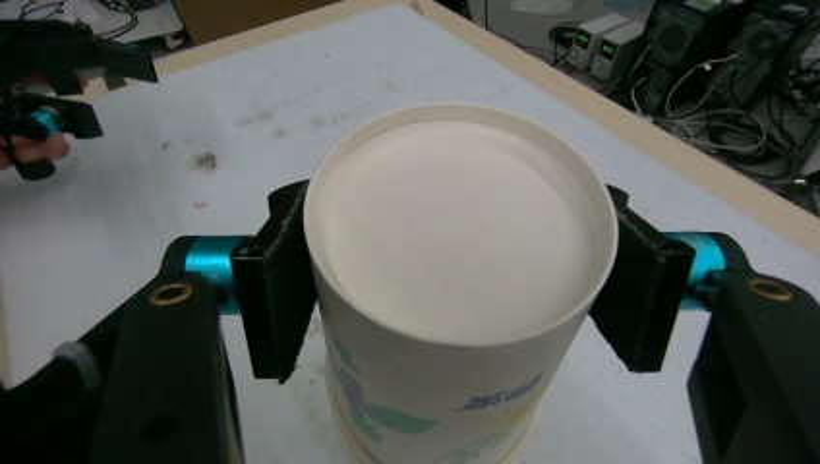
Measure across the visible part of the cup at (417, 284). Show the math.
True size ≈ 5.3 cm
Edge pixels: (316, 284), (602, 284)
Size in pixels = 602 - 316 = 286 px
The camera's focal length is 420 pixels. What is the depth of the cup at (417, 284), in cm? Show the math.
Depth = focal length × true size / size in pixels = 420 × 5.3 / 286 = 7.8 cm
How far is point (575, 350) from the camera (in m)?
0.272
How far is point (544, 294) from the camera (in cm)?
7.9
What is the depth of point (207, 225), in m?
0.341
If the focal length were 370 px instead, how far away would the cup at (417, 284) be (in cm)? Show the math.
Depth = focal length × true size / size in pixels = 370 × 5.3 / 286 = 6.9 cm
